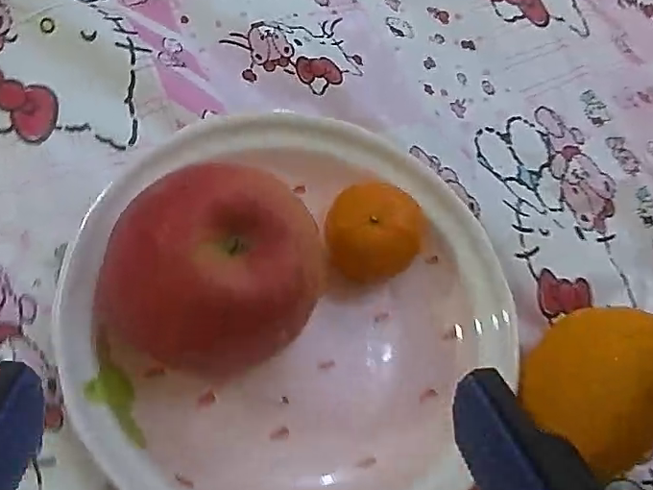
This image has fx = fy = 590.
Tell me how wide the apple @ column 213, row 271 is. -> 7.8 centimeters
